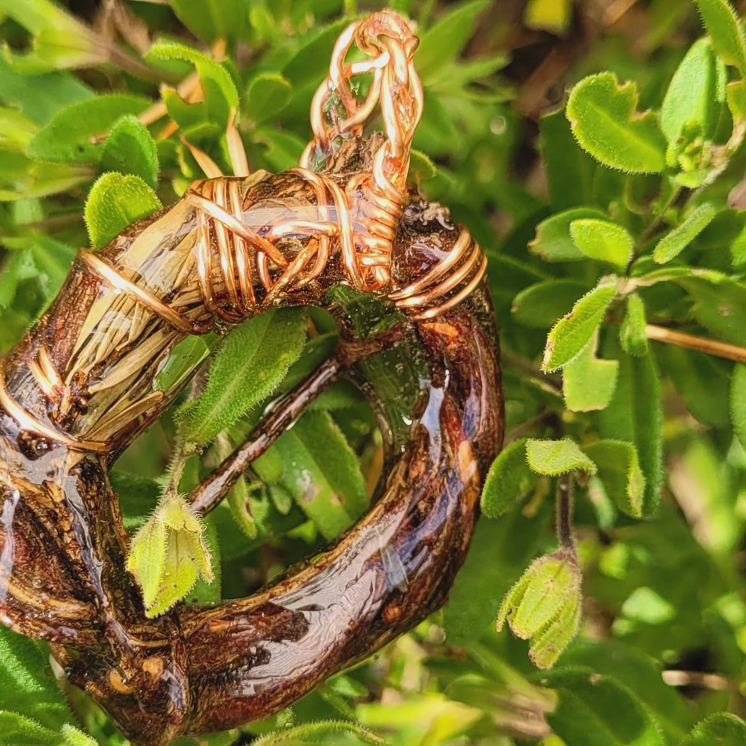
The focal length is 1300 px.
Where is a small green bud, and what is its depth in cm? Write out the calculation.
Pixel: (169, 554)
Edge pixels: (157, 616), (180, 495)
Apparent size = sqrt((180 - 157)^2 + (616 - 495)^2) = 123 px
Real size ≈ 1.0 cm
Distance = focal length * real size / apparent size = 1300 * 1.0 / 123 = 10.6 cm
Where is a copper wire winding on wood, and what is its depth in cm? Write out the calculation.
Pixel: (118, 399)
Edge pixels: (91, 691), (417, 39)
Apparent size = sqrt((417 - 91)^2 + (691 - 39)^2) = 729 px
Real size ≈ 6.1 cm
Distance = focal length * real size / apparent size = 1300 * 6.1 / 729 = 10.9 cm
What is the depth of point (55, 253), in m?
0.13
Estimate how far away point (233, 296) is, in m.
0.11
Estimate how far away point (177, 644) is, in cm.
11.2
